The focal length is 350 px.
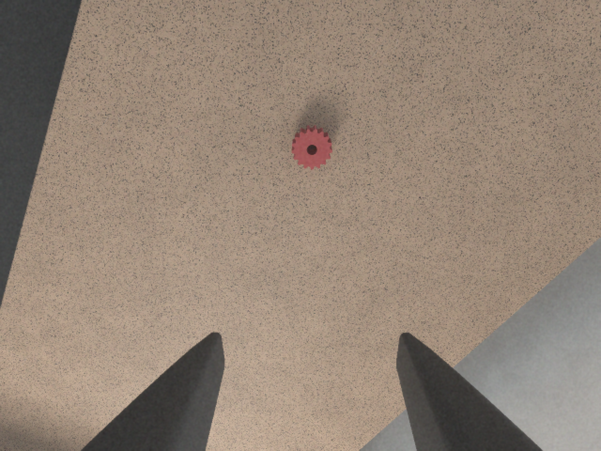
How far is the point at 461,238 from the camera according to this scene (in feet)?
1.558

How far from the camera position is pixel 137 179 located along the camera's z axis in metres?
0.443

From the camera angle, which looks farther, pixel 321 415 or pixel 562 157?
pixel 321 415

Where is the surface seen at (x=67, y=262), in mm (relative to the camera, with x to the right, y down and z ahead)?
(-335, 53, 501)

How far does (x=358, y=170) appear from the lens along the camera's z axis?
1.423ft

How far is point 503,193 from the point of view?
1.459 ft

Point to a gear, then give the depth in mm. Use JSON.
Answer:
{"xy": [315, 153], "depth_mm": 403}

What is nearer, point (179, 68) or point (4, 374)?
point (179, 68)

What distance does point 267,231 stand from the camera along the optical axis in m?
0.474

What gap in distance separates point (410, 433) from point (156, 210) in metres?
0.686

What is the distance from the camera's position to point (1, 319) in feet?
1.808

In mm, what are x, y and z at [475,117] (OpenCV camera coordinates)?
(202, -124, 404)

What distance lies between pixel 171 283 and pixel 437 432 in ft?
1.580

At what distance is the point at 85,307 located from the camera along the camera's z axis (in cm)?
53.8

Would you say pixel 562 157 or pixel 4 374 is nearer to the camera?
pixel 562 157

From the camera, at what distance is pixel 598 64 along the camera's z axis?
0.377 m

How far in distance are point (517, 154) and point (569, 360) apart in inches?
13.73

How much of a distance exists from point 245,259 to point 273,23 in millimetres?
295
